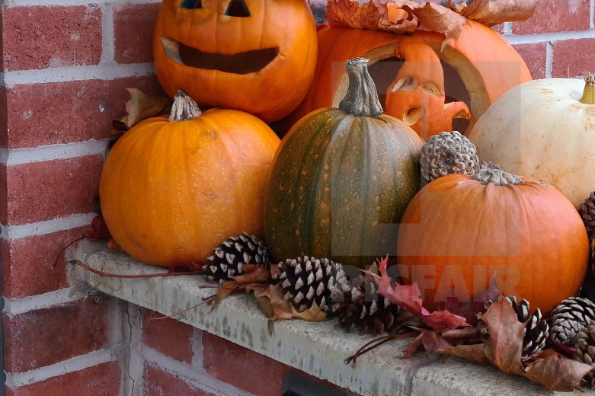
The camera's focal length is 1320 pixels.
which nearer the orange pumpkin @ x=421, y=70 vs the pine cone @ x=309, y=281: The pine cone
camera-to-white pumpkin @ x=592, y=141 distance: 1.50 meters
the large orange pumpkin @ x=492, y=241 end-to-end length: 0.19 meters
